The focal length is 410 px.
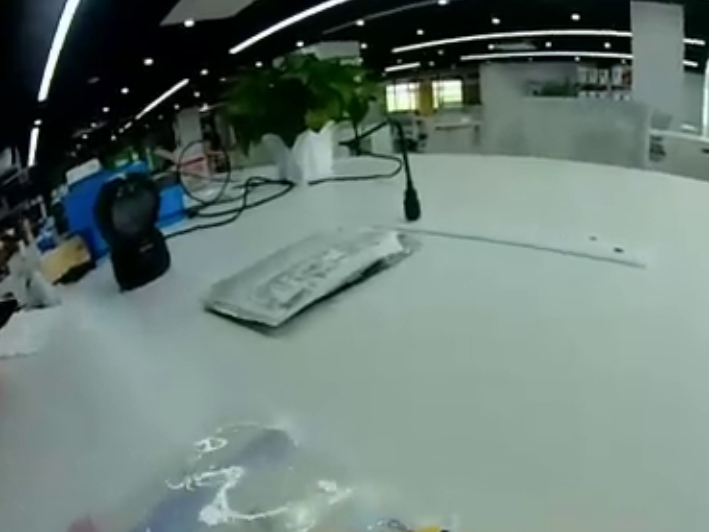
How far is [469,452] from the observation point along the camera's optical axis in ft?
0.492

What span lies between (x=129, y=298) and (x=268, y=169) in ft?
2.948

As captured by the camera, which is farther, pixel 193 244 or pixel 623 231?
pixel 193 244

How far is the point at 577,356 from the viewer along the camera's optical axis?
191mm

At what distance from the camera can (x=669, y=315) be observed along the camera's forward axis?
20.5 centimetres

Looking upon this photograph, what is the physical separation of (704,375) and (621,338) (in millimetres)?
56

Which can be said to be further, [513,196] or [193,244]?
[193,244]

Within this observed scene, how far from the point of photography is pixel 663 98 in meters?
3.537

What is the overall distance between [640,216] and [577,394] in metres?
0.354

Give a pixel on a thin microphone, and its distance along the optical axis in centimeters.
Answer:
(410, 194), 44.9 centimeters

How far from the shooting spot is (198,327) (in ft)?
1.037

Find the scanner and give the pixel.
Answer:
[135, 229]

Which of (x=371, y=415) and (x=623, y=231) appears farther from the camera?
(x=623, y=231)

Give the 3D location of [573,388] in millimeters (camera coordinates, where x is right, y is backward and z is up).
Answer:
(104, -169, -58)

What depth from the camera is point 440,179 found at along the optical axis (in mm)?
692

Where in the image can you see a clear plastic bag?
(206,531)

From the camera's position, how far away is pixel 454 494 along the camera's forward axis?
0.132 metres

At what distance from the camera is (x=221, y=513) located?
144 millimetres

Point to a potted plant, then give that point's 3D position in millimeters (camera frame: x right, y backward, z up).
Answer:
(296,96), at (-142, -823, 362)

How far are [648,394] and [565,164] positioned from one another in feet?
2.411

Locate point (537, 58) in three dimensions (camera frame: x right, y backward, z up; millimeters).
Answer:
(2190, -4627, 2934)

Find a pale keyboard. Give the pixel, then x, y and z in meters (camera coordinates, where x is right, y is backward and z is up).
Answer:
[308,271], at (-0.037, -0.329, -0.004)
